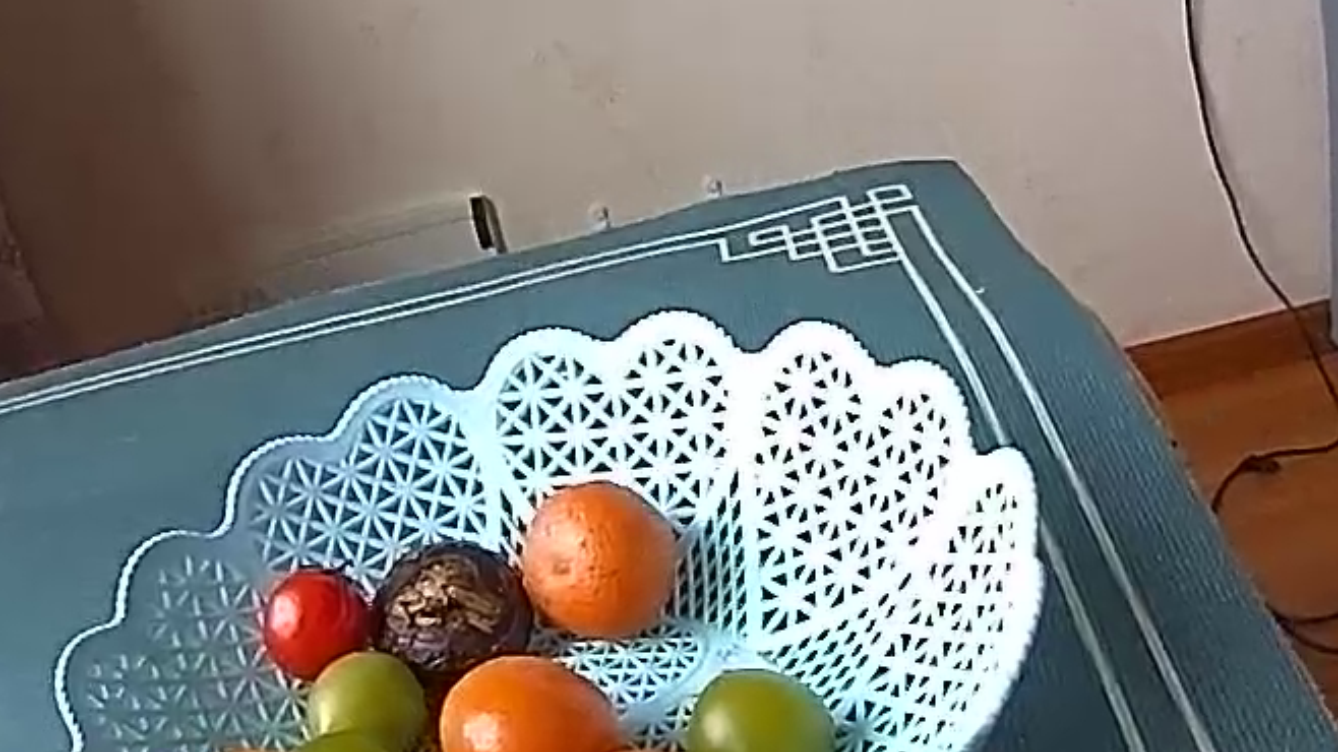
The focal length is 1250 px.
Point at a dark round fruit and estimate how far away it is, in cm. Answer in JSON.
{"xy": [454, 608], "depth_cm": 30.1}
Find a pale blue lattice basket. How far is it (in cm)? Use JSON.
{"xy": [861, 551], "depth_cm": 29.2}
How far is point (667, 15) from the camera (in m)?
1.41
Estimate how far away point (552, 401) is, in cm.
34.5
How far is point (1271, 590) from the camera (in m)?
1.30
